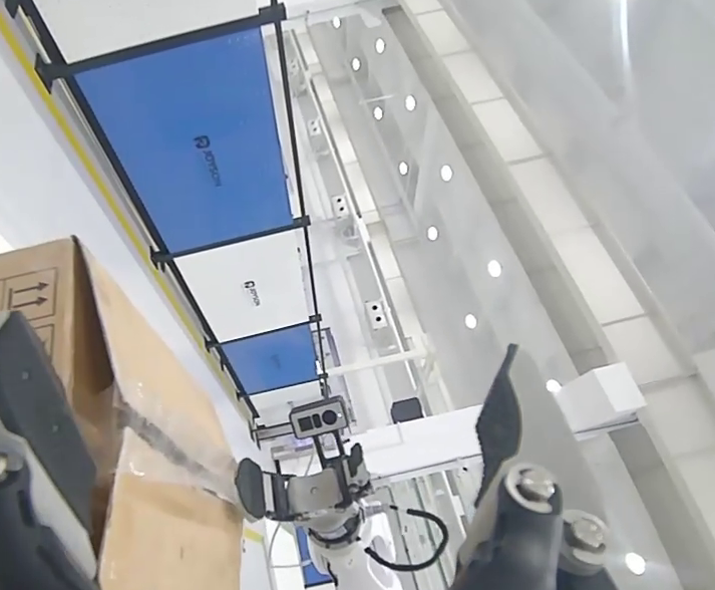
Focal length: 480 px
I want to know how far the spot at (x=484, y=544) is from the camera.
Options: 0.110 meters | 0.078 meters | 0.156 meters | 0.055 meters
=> 0.078 meters
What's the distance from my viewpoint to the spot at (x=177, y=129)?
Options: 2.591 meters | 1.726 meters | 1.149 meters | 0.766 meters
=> 2.591 meters
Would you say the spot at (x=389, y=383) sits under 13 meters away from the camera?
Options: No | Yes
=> Yes
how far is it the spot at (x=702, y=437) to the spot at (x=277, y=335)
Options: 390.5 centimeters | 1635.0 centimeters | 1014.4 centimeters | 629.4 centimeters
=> 390.5 centimeters
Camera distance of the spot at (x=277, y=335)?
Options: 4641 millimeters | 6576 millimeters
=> 4641 millimeters
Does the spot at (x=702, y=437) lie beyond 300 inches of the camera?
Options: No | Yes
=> No
